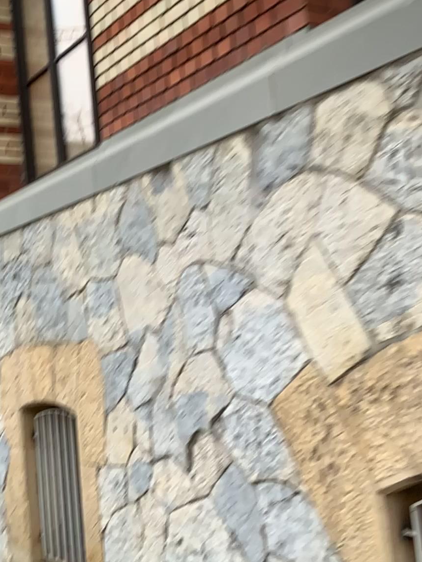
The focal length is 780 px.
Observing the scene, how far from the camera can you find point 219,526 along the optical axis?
3.32 metres

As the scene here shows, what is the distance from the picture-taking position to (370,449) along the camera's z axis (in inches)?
101

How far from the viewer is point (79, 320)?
4470 millimetres

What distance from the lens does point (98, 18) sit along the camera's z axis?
4.32 metres

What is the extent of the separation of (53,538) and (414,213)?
3543mm

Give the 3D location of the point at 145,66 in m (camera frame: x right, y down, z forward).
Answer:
(-0.32, -1.06, 3.85)

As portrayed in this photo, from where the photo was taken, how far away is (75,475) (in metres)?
4.70

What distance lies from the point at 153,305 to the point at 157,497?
3.00 ft

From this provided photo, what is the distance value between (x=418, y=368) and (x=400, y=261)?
1.08ft

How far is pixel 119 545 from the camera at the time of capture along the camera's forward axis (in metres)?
4.11

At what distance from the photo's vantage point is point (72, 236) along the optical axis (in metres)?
4.42

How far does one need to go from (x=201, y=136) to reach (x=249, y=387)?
107 cm

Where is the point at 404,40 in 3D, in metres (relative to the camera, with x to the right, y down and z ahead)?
(0.58, -0.73, 2.35)

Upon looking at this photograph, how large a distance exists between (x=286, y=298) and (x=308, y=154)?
0.53 meters

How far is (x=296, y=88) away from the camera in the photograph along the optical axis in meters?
2.77

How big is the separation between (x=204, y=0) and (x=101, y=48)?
105cm

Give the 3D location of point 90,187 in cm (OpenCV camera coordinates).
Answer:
(-65, -50, 422)

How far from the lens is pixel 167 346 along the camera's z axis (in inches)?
141
